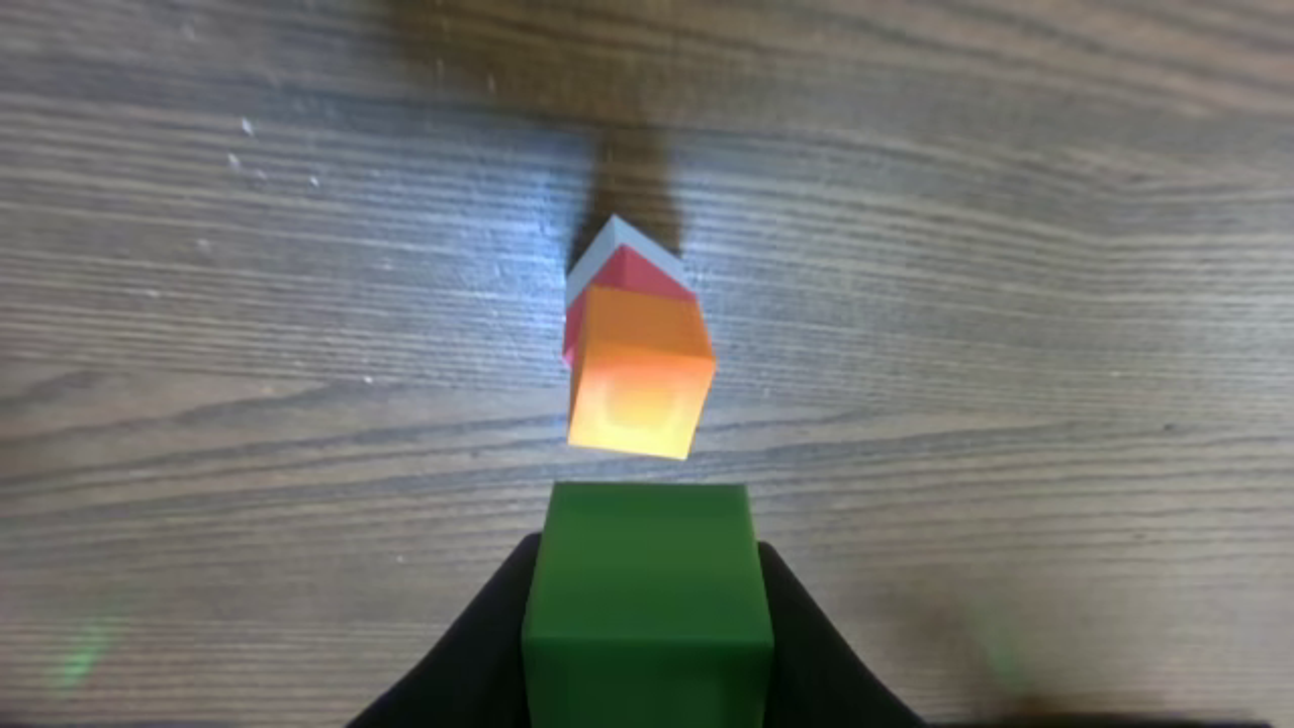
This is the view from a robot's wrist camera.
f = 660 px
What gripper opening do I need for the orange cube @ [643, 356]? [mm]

~28 millimeters.

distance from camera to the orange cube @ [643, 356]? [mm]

~133 millimeters.

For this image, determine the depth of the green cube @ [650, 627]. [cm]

~7.0 centimeters.

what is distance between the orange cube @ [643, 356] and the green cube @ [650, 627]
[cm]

~6.9 centimeters.

